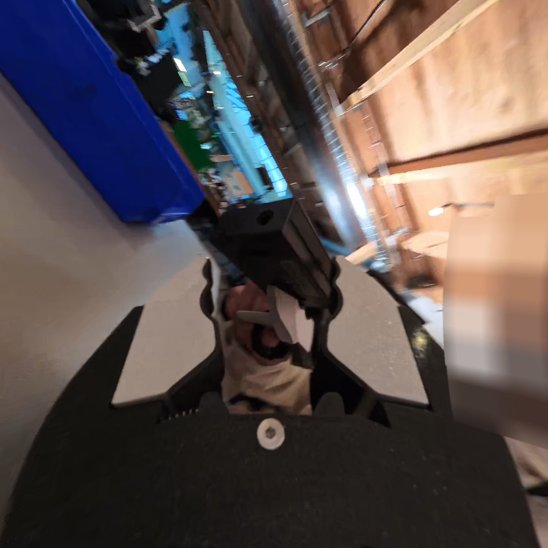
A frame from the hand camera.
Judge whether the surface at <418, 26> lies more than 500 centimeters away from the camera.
Nope

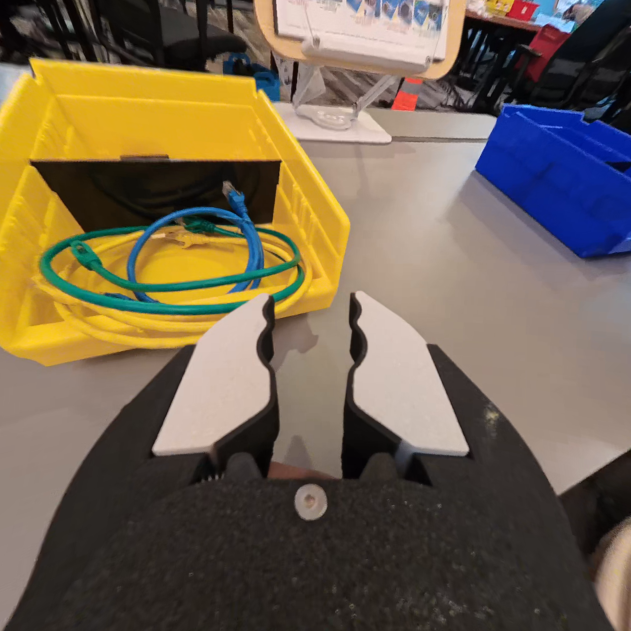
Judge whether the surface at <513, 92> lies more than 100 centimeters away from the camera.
Yep

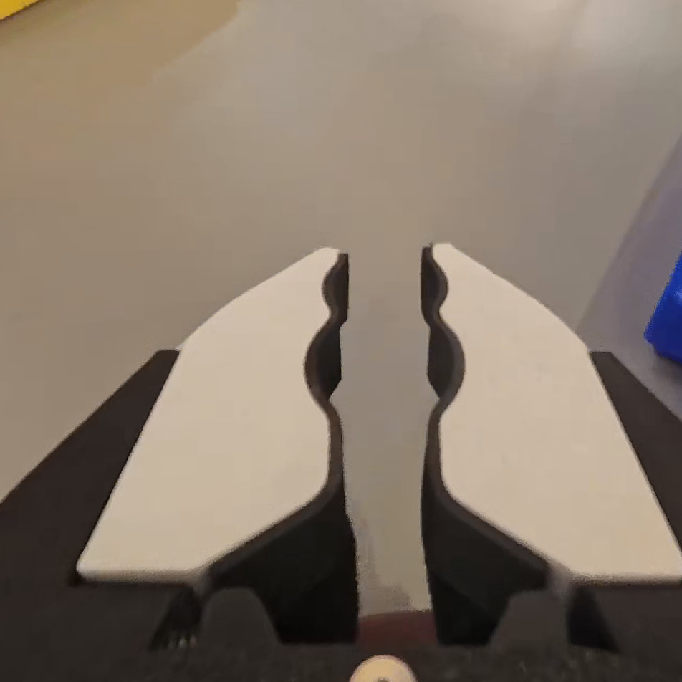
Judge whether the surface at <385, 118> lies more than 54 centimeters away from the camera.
Nope

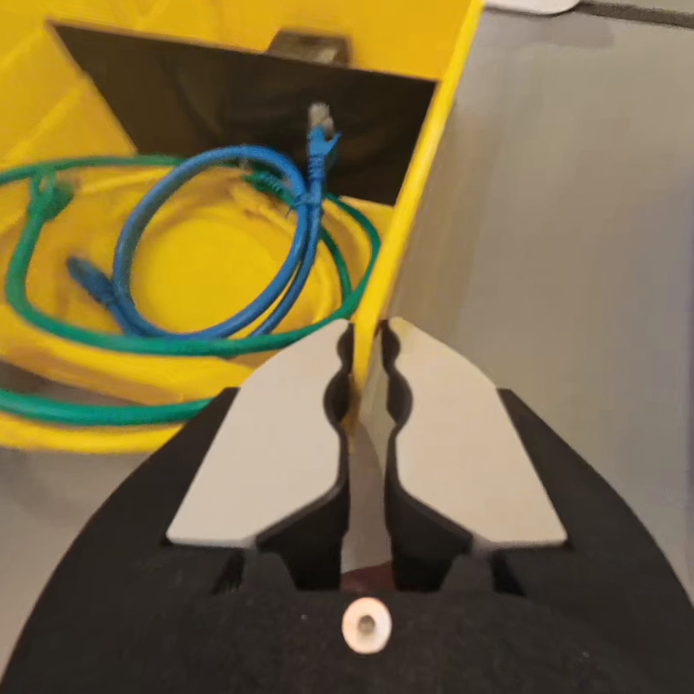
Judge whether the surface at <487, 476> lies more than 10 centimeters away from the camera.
Nope

